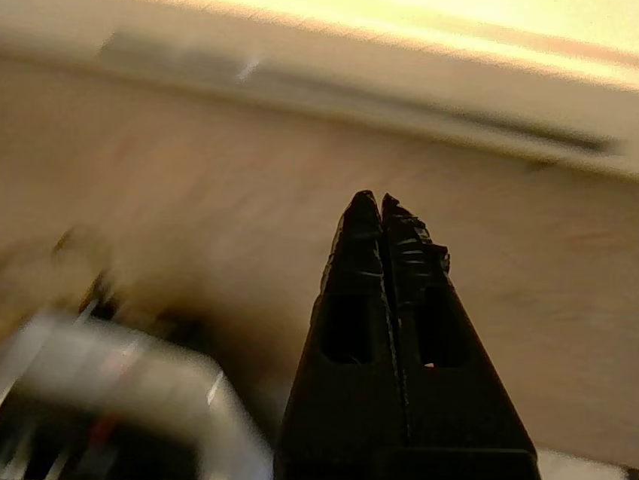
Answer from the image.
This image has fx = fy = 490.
Operator: Distance of point (625, 77) from the lens? Use inches.
Robot: 14.5 inches
Operator: distance camera point (108, 362)
Use inches.
Robot: 24.7 inches
Operator: Give the depth of the drawer handle at (512, 129) relative to the camera. Use inches.
Robot: 21.5 inches
